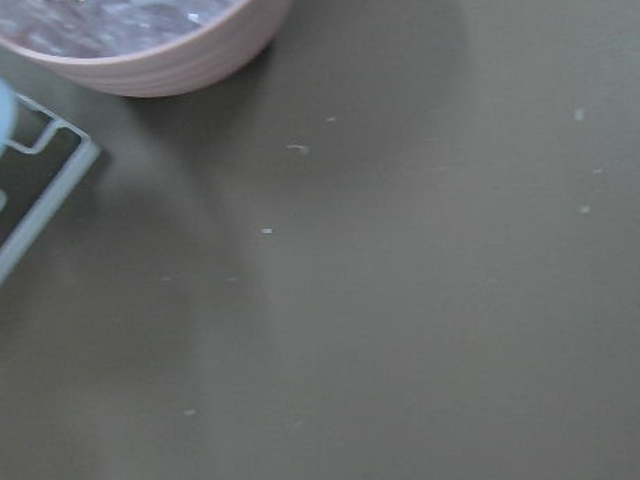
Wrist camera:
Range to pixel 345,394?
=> Pixel 345,394 sits about 34.6 cm away.
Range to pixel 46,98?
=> Pixel 46,98 sits about 43.4 cm away.
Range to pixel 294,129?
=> Pixel 294,129 sits about 39.9 cm away.
